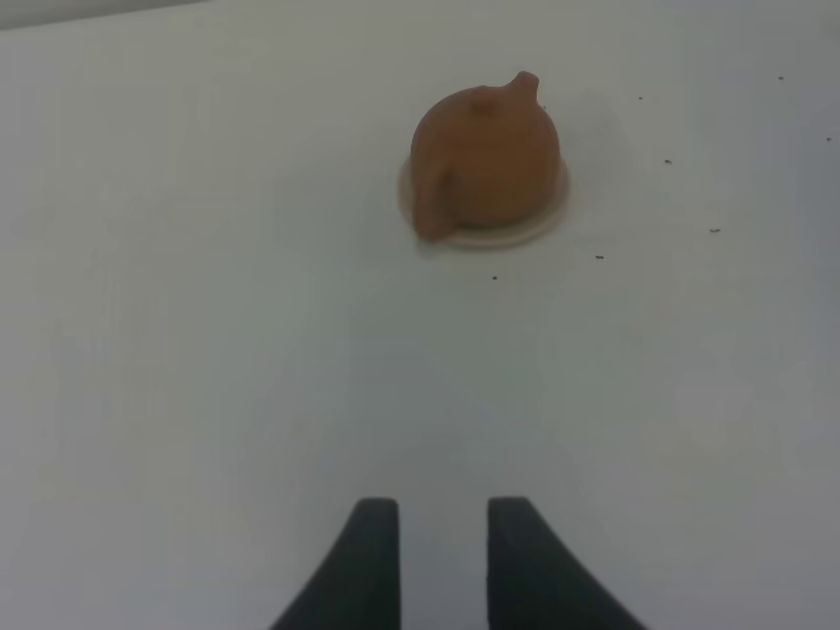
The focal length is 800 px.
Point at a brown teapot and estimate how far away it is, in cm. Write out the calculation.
Location: (486, 147)
Opposite edges: (412, 181), (557, 135)
Span in pixels = √((557 - 412)² + (181 - 135)²) = 152 px
Real span ≈ 8.9 cm
Distance = focal length × real span / span in pixels = 800 × 8.9 / 152 = 46.8 cm
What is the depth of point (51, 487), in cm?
41.4
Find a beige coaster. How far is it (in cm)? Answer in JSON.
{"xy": [515, 235], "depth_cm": 47.1}
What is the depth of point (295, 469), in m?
0.402
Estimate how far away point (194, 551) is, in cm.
38.5
